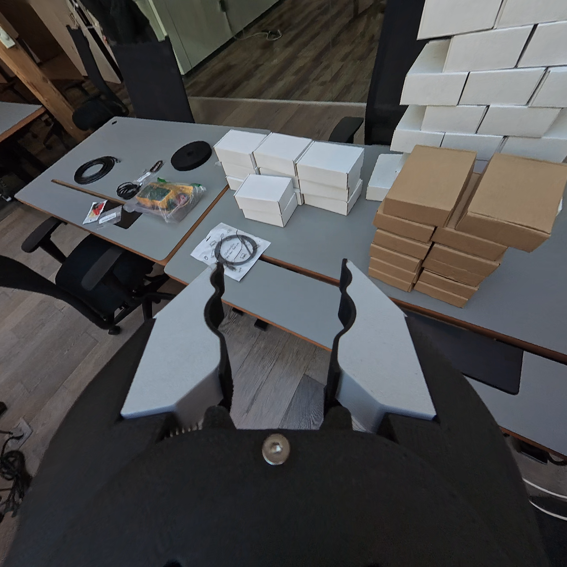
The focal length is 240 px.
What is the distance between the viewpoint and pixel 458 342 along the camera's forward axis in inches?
19.98

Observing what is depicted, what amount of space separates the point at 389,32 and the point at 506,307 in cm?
105.8

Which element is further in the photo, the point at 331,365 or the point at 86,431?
the point at 331,365

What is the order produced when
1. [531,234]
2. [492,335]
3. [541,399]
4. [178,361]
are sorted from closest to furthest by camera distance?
[178,361] < [531,234] < [541,399] < [492,335]

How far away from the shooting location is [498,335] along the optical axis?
507 mm

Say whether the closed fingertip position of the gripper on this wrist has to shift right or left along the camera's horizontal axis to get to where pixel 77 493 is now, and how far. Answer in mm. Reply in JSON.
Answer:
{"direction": "left", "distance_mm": 40}

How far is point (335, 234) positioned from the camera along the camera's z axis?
28.34 inches

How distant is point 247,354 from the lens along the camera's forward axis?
1355mm

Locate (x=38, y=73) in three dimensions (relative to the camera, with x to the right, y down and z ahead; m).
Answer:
(-2.577, -2.204, 2.502)

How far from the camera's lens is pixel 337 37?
3372 mm

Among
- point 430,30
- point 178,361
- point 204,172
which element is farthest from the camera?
point 204,172

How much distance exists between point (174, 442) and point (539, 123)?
706mm

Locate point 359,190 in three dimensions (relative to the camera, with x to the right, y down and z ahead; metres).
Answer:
(0.241, -0.295, 0.754)

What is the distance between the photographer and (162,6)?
3.19 meters

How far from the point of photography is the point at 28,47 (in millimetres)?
3991

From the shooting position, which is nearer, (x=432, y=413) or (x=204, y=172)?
(x=432, y=413)

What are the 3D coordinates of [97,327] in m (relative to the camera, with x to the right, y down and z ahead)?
(-1.308, 0.308, 1.669)

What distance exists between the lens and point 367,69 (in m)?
2.76

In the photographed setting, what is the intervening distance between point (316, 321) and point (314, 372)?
28.74 inches

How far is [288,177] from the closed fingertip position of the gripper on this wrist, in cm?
66.3

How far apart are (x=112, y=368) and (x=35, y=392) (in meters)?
2.20

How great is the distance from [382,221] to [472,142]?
0.930ft

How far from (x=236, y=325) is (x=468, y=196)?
127.2 centimetres

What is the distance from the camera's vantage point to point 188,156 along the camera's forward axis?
1056 millimetres

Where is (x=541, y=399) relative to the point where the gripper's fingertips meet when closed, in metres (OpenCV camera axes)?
(0.471, 0.226, 0.281)

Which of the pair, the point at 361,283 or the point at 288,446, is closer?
the point at 288,446

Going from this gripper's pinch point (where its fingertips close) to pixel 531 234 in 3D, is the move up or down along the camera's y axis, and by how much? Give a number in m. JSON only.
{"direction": "up", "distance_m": 0.056}
